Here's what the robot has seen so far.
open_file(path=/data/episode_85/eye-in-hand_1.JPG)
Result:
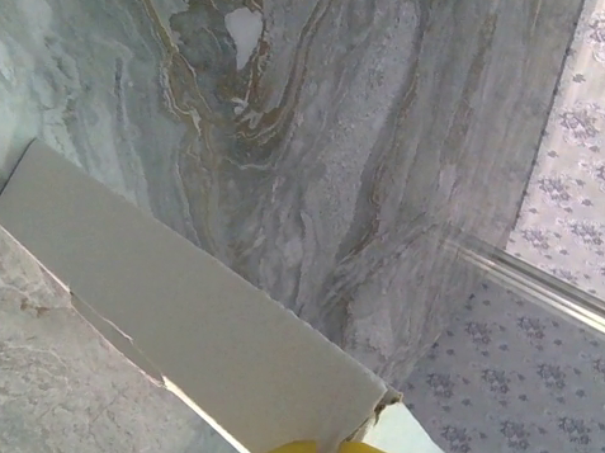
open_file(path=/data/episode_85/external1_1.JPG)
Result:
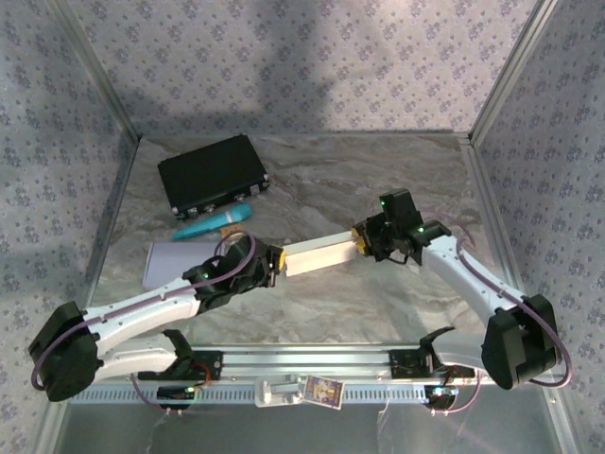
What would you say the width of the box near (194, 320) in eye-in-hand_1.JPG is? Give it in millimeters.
About 28 millimetres
